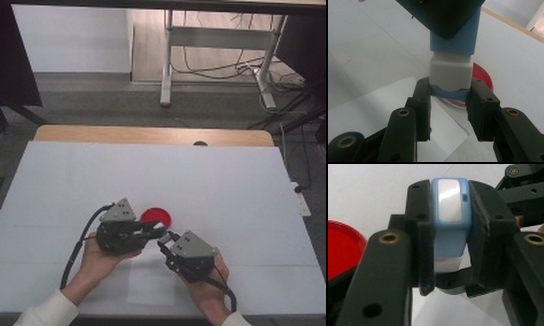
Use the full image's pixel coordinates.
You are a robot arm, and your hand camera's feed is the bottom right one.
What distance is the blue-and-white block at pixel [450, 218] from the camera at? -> Approximately 9.9 centimetres
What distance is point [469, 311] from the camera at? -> Approximately 20.4 centimetres
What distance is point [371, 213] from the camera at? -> Approximately 24.1 centimetres
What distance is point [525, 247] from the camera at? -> Approximately 7.6 centimetres
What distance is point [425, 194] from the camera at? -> Approximately 10.2 centimetres
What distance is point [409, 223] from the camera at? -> Approximately 8.6 centimetres
